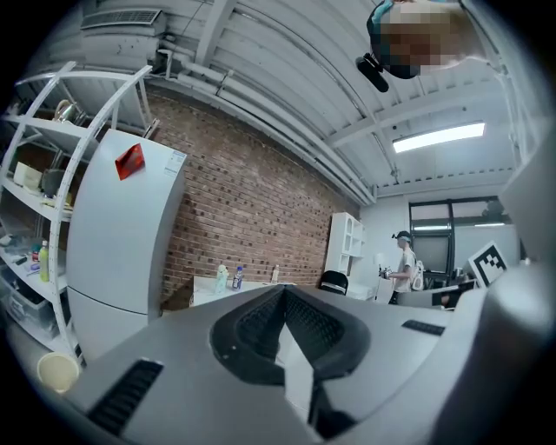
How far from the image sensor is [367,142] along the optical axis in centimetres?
161.9

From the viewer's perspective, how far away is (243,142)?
1.348 m

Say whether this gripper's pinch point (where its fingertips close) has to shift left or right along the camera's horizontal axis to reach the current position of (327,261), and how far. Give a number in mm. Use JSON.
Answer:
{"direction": "right", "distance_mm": 752}

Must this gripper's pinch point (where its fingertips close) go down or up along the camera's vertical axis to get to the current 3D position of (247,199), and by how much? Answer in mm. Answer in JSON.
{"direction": "up", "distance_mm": 303}

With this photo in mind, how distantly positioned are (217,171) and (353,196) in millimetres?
2738

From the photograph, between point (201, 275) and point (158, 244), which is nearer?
point (158, 244)

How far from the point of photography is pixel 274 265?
4.993ft

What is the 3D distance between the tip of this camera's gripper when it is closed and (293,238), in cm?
161.1

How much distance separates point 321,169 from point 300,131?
2.499ft

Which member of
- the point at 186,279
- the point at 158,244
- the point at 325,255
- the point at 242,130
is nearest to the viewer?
the point at 158,244

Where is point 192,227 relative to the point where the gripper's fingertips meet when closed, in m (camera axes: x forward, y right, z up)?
(0.943, -0.782, 0.013)

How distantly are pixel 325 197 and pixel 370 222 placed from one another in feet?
4.803

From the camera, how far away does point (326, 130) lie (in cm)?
164.6

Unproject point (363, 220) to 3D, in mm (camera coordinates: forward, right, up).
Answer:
(2799, 2013, 60)

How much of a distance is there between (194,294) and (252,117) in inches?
68.82

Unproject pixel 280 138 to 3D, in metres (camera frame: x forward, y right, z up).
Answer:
(1.583, 0.019, 1.132)

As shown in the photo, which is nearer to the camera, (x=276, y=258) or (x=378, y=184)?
(x=276, y=258)

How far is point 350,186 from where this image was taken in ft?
7.219

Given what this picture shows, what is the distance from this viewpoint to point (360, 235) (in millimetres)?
2258

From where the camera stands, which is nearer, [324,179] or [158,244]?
[158,244]

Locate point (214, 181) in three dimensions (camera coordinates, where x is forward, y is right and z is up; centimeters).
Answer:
(117.0, -62.9, 40.6)

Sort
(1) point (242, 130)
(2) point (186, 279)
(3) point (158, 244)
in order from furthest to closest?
(1) point (242, 130) > (2) point (186, 279) > (3) point (158, 244)

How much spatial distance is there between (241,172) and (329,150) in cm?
116.4

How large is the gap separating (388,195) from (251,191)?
293.4 cm

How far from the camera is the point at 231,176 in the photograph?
127.0cm

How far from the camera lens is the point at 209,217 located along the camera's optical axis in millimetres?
1144

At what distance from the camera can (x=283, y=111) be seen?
3.721ft
